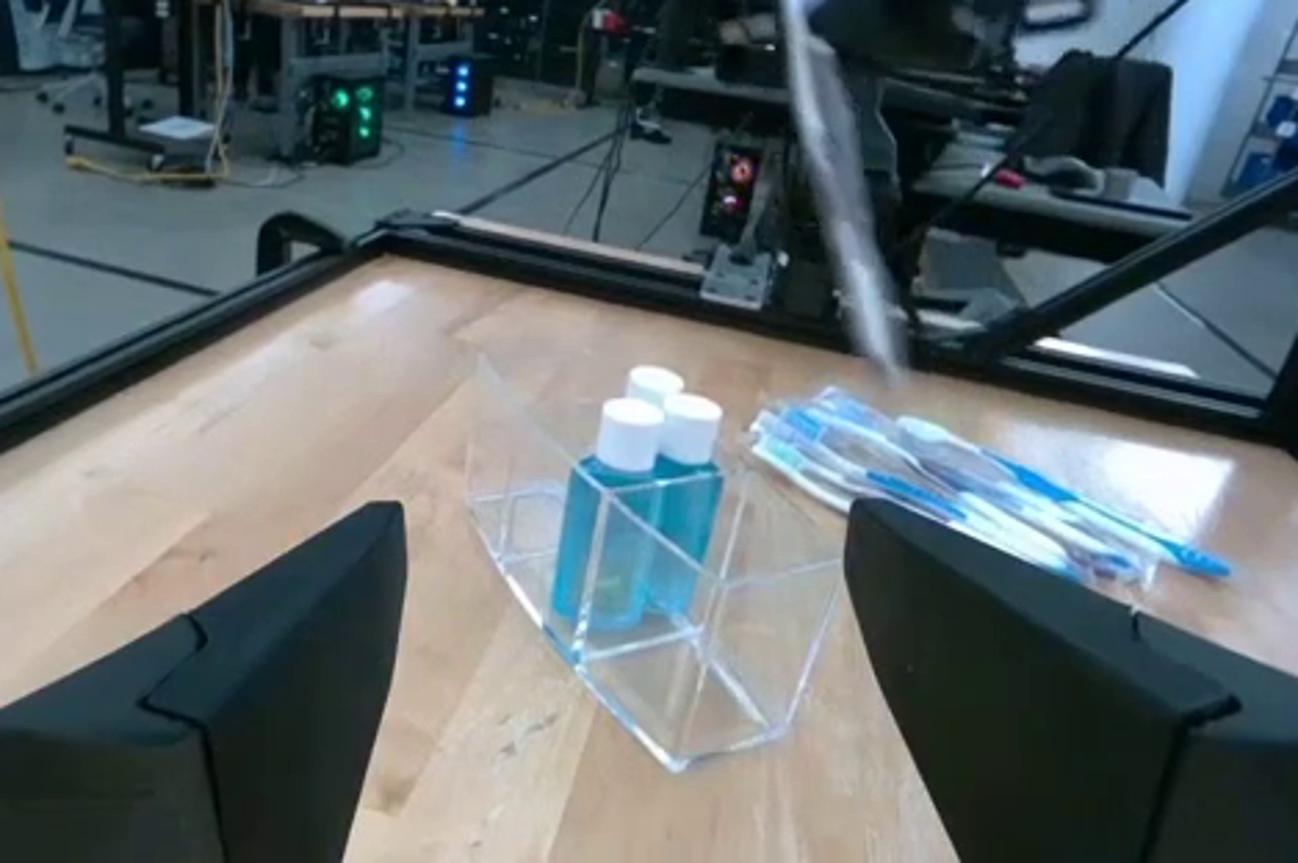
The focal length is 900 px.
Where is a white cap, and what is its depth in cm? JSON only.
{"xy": [626, 446], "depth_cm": 32.7}
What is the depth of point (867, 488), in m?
0.48
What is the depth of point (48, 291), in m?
2.44
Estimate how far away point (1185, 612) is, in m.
0.42
